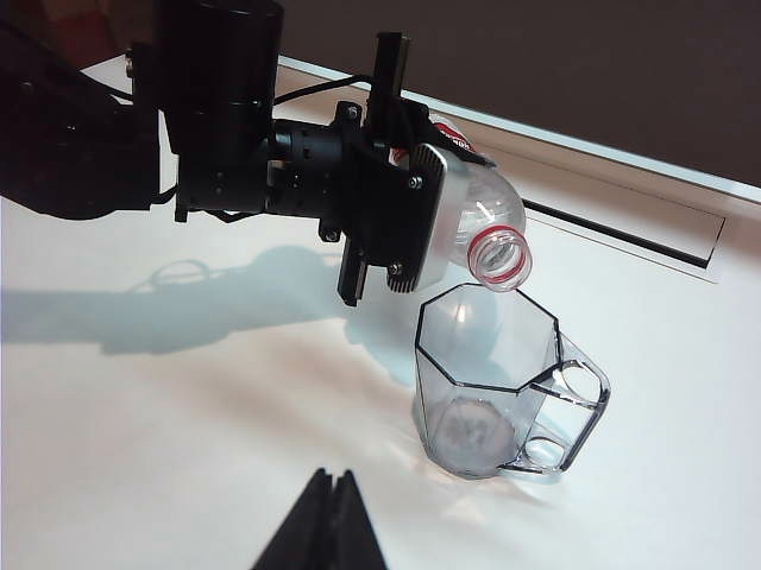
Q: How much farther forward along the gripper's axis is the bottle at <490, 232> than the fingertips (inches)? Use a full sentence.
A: Looking down the gripper's axis, the fingertips are behind the bottle at <490, 232> by 7.3 inches.
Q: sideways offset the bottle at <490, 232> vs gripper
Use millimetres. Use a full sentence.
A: Seen from the wrist camera, the bottle at <490, 232> is offset from the fingertips by 57 millimetres right.
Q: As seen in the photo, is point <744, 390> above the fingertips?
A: Yes.
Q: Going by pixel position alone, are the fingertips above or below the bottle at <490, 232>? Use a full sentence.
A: In the picture, the fingertips are below the bottle at <490, 232>.
